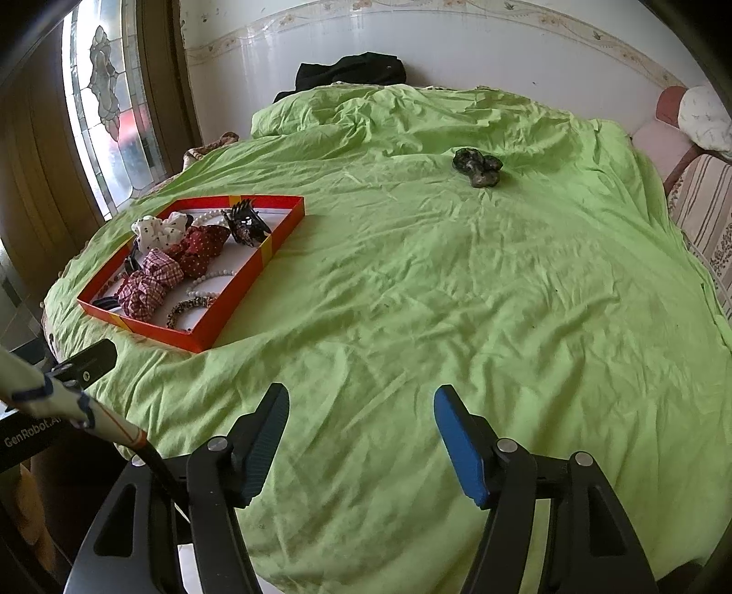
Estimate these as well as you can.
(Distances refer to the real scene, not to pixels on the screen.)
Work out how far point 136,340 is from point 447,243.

My estimate is 361 millimeters.

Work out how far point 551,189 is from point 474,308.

My estimate is 420 millimeters.

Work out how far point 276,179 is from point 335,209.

My estimate is 208 millimeters.

